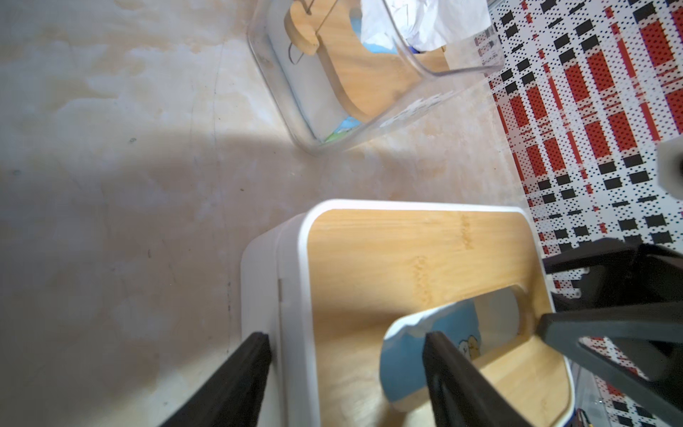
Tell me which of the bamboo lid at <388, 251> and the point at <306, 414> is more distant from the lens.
the bamboo lid at <388, 251>
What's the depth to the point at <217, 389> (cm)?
6.5 centimeters
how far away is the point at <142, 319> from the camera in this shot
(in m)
0.115 meters
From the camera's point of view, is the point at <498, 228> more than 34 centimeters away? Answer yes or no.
no
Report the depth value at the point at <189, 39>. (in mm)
157 millimeters
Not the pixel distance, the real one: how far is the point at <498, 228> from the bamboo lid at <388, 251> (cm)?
9.3 centimeters
